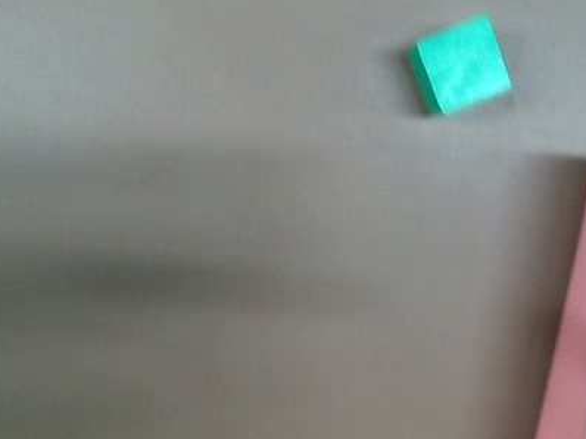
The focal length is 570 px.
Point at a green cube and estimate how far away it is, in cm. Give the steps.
Pixel: (458, 67)
Edge pixels: (446, 30), (473, 103)
Size in the image = sqrt((473 - 446)^2 + (103 - 30)^2) = 78 px
Real size: about 4.8 cm
Distance = focal length * real size / size in the image = 570 * 4.8 / 78 = 35.1 cm
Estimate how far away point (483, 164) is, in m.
0.424
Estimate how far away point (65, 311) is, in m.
0.447
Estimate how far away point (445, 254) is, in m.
0.439
